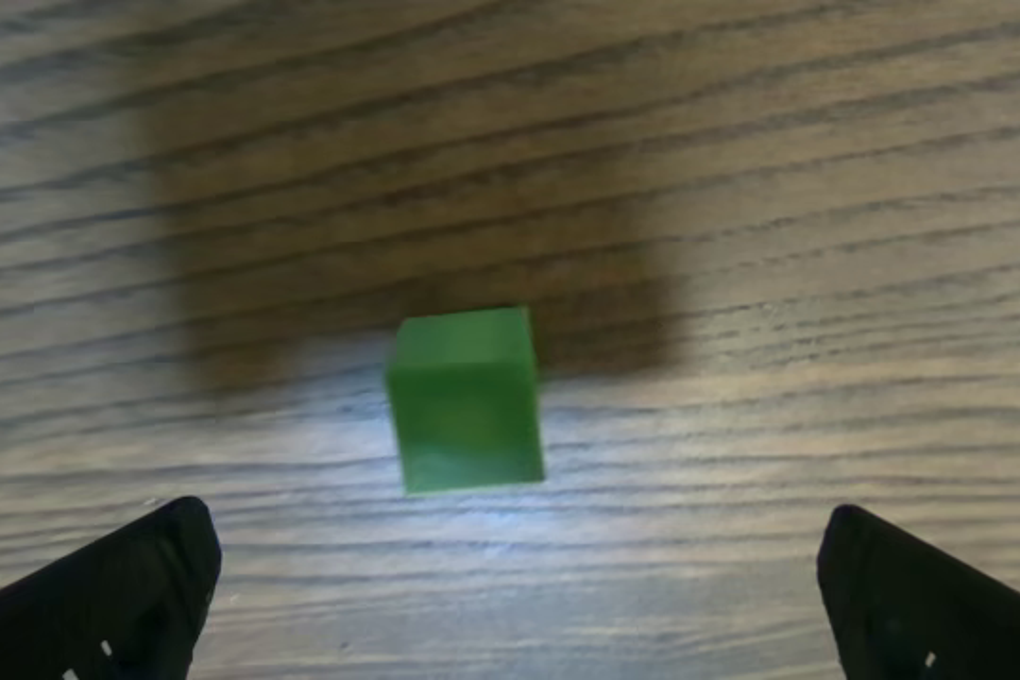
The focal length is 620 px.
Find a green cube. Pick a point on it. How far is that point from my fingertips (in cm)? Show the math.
Where the fingertips would meet: pixel (516, 536), depth ≈ 9.9 cm
Green cube: pixel (463, 401), depth ≈ 10.9 cm
Ahead = object depth − fingertip depth = 10.9 − 9.9 = 1.0 cm
Right of the fingertips ≈ -0.9 cm
Down from the fingertips ≈ -2.1 cm
Distance = √(ahead² + right² + down²) = √(1.0² + (-0.9)² + (-2.1)²) = 2.5 cm
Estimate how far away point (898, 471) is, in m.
0.148
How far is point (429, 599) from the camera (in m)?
0.156
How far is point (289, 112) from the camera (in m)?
0.118
